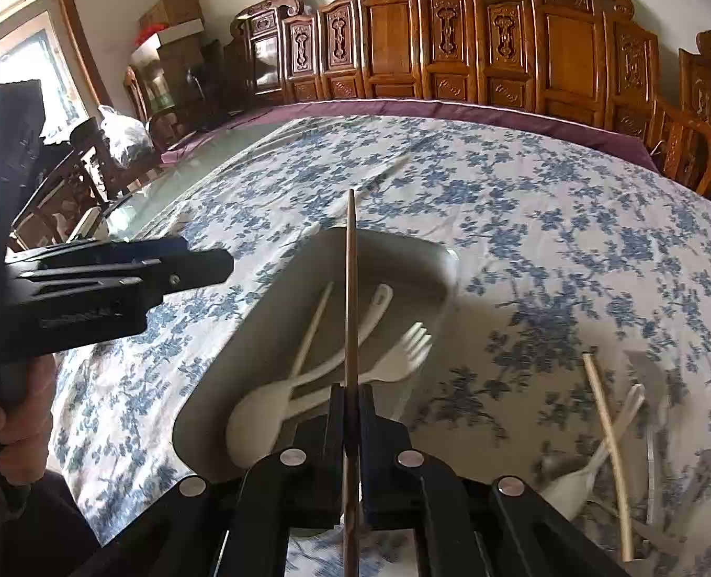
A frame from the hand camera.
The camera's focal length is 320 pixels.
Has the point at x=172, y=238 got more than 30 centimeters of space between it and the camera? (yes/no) no
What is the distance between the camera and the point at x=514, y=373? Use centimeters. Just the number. 20.2
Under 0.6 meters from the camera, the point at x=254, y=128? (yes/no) no
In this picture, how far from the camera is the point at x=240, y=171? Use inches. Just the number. 21.6
